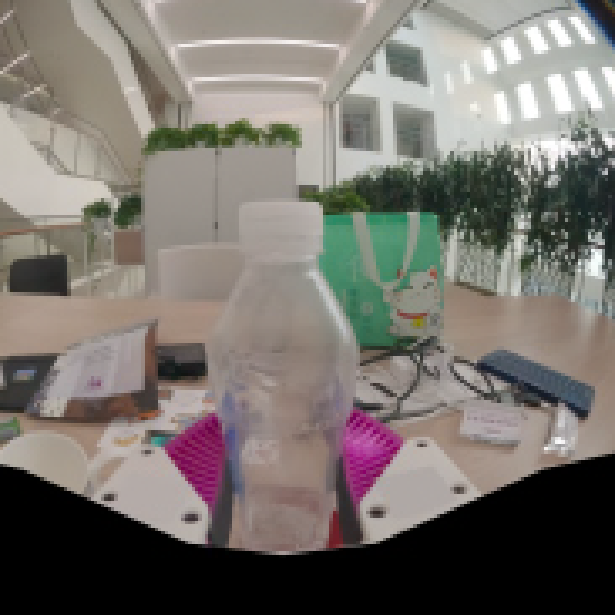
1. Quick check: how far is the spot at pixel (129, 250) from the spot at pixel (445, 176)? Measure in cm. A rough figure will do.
368 centimetres
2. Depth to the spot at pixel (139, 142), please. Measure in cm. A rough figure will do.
522 centimetres
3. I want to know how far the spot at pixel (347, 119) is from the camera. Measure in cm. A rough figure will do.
632 centimetres
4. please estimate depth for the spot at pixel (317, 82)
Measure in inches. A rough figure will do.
253 inches
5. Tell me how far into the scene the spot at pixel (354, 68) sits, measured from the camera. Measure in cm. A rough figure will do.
499 centimetres
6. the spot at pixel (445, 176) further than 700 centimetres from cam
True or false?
False
